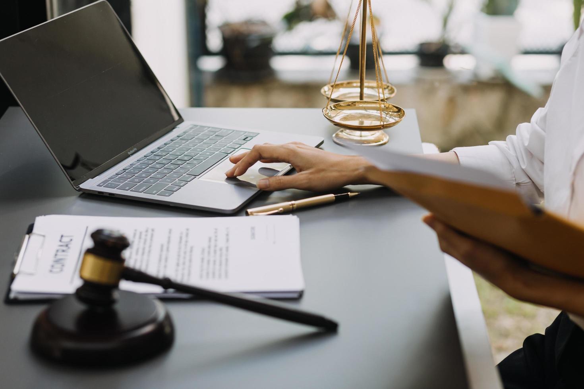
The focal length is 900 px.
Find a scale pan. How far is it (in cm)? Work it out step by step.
Position in the image: (363, 115)
Edges: (322, 114), (405, 116)
Size in pixels = √((405 - 322)² + (116 - 114)²) = 83 px
Physical size ≈ 11.7 cm
Depth = focal length · physical size / size in pixels = 900 · 11.7 / 83 = 126.9 cm
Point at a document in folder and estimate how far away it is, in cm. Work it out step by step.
Position in the image: (167, 254)
Edges: (20, 257), (298, 254)
Size in pixels = √((298 - 20)² + (257 - 254)²) = 278 px
Physical size ≈ 28.3 cm
Depth = focal length · physical size / size in pixels = 900 · 28.3 / 278 = 91.6 cm
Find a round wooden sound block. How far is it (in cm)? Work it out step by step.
Position in the image: (103, 331)
Edges: (31, 337), (172, 326)
Size in pixels = √((172 - 31)² + (337 - 326)²) = 141 px
Physical size ≈ 12.6 cm
Depth = focal length · physical size / size in pixels = 900 · 12.6 / 141 = 80.4 cm
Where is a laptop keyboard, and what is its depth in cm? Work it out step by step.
Position in the image: (178, 160)
Edges: (99, 186), (256, 132)
Size in pixels = √((256 - 99)² + (186 - 132)²) = 166 px
Physical size ≈ 21.0 cm
Depth = focal length · physical size / size in pixels = 900 · 21.0 / 166 = 113.9 cm
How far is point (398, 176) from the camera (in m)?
0.774
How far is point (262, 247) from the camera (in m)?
0.936
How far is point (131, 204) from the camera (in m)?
1.050
